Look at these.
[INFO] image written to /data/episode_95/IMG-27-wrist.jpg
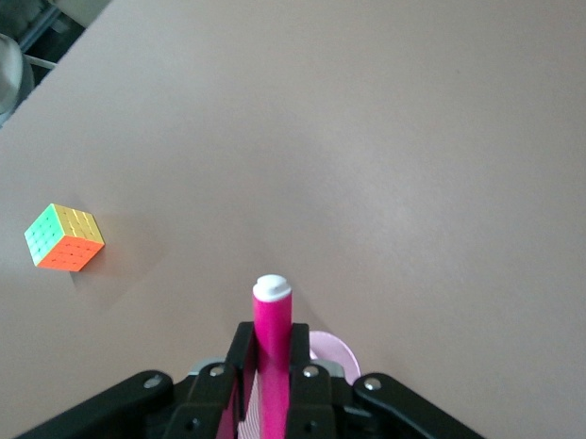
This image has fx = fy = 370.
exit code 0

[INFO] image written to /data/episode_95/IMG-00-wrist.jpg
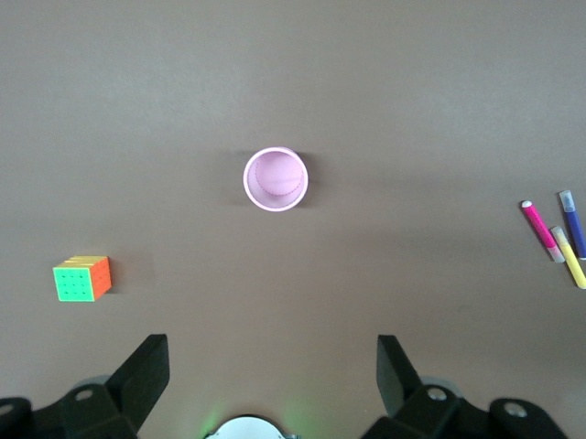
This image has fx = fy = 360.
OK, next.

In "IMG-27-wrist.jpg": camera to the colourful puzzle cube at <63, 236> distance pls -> ~0.448 metres
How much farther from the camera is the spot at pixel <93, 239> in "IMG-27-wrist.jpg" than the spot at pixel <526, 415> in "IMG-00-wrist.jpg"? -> 0.392 metres
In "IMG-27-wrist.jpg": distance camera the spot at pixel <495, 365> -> ~0.283 metres
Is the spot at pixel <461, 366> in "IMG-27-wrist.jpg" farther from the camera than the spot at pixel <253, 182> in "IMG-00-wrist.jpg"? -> Nope
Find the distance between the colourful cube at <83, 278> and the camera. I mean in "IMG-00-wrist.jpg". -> ~0.575 metres
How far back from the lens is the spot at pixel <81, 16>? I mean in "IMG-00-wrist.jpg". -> ~0.532 metres
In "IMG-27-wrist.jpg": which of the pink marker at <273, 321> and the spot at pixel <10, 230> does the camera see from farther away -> The spot at pixel <10, 230>
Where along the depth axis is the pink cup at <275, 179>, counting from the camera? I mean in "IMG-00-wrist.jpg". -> ~0.587 metres
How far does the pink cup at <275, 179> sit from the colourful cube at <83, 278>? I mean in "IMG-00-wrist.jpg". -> ~0.354 metres
